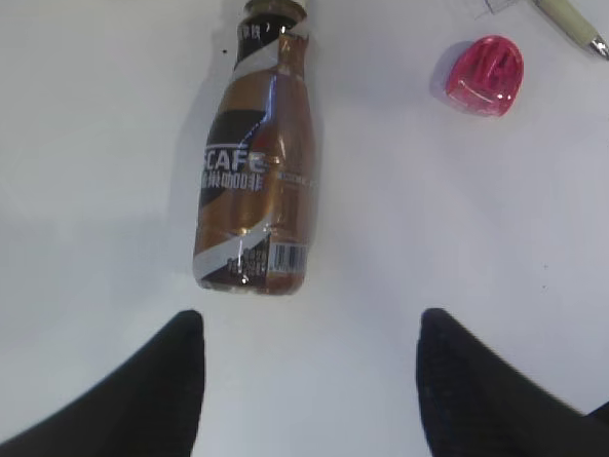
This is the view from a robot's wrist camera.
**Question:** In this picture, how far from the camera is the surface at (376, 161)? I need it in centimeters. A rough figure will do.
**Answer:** 30

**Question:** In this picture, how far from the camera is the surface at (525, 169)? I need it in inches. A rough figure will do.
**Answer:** 12

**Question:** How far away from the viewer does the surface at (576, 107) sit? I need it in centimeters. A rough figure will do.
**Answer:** 30

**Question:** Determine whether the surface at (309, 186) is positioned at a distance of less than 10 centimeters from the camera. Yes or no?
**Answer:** no

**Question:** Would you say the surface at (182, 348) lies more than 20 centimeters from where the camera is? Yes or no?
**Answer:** no

